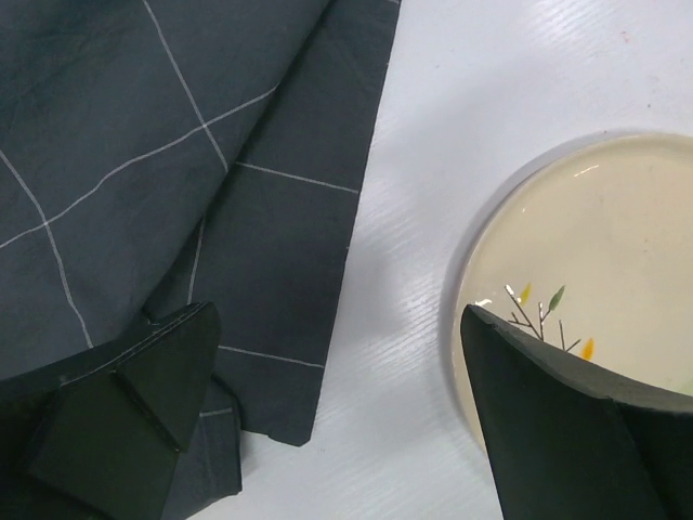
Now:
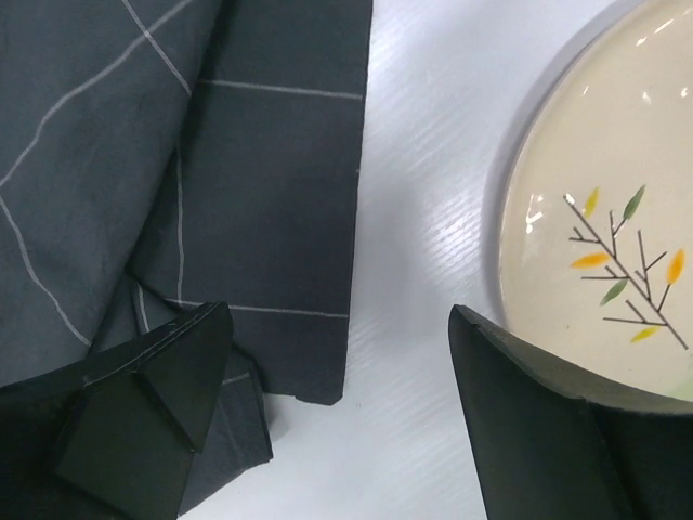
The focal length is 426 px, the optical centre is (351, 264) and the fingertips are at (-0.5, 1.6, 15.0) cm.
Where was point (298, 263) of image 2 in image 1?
[288, 316]
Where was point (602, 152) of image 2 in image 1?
[535, 257]
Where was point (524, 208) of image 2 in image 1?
[474, 293]
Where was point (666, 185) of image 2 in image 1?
[581, 289]
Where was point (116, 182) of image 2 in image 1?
[155, 231]
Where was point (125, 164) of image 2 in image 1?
[166, 218]
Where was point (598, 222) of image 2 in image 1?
[530, 310]
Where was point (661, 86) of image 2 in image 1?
[580, 215]
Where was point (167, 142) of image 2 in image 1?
[202, 206]
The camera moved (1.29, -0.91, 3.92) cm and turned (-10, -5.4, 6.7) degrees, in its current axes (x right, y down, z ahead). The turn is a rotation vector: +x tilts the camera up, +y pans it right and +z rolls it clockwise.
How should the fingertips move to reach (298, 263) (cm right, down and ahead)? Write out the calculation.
Match in image 1: (288, 316)
Lens distortion: small
Corrected for the turn = (288, 316) rotated by (10, 5.4, -6.7) degrees = (331, 246)
Parallax in x = 331 - 298 = 33 px
Pixels from centre = 331 - 351 = -20 px
Depth = (focal length × move right - pixels from centre × move ahead) / parallax = (426 × 1.29 - (-20) × 3.92) / 33 = (549.54 - (-78.4)) / 33 = 627.94 / 33 = 19.0 cm
Right of the camera = (x - centre x) × depth / focal length = (298 - 351) × 19.0 / 426 = -2.4 cm
Down from the camera = (y - centre y) × depth / focal length = (263 - 264) × 19.0 / 426 = 0.0 cm
From the fingertips = (right, down, depth) - fingertips = (-2.4, 0.0, 19.0) - (-0.5, 1.6, 15.0) = (-1.9, -1.6, 4.0) cm
Between the fingers? no
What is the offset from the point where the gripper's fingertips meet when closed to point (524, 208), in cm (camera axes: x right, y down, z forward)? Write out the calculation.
Match in image 1: (474, 293)
Lens distortion: small
Corrected for the turn = (474, 293) rotated by (10, 5.4, -6.7) degrees = (518, 201)
Parallax in y = 201 - 208 = -7 px, too small to triangulate
Depth by eye ≈ 17.5 cm
Right of the camera = (x - centre x) × depth / focal length = (524 - 351) × 17.5 / 426 = 7.1 cm
Down from the camera = (y - centre y) × depth / focal length = (208 - 264) × 17.5 / 426 = -2.3 cm
From the fingertips = (right, down, depth) - fingertips = (7.1, -2.3, 17.5) - (-0.5, 1.6, 15.0) = (7.6, -3.9, 2.5) cm
Between the fingers? no
